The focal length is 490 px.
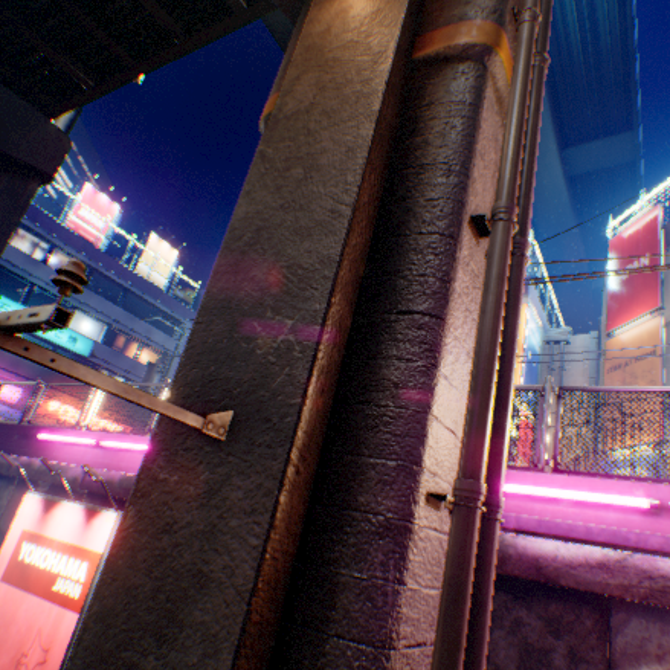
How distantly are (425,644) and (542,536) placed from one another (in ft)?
6.11

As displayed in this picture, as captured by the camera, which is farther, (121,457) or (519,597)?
(121,457)

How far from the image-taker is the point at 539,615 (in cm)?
435

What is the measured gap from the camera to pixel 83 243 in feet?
115

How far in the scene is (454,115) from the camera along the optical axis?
191 inches

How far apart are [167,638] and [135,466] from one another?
20.9ft

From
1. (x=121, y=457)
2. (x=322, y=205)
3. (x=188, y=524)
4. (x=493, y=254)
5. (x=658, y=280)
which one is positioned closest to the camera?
(x=188, y=524)

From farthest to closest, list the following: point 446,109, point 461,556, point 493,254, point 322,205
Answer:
1. point 446,109
2. point 322,205
3. point 493,254
4. point 461,556

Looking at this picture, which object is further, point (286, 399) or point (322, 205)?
point (322, 205)

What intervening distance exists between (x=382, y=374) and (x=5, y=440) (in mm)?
11777

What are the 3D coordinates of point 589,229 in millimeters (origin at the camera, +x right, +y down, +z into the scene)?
(19572, -7941, 36539)

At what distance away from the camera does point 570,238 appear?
117 feet

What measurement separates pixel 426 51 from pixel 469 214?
6.98 ft

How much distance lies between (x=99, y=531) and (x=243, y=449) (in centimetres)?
494

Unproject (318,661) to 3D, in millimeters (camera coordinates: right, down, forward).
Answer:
(-104, 2120, 3031)

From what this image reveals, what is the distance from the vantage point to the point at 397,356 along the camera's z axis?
151 inches

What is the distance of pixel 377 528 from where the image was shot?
328 centimetres

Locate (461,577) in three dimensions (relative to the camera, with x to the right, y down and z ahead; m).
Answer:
(0.87, 1.66, 3.16)

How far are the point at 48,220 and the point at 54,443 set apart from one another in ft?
89.7

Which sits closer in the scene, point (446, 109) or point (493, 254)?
point (493, 254)

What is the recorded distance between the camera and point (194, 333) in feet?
15.5

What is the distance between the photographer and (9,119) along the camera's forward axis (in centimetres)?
1412

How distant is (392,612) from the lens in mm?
3072
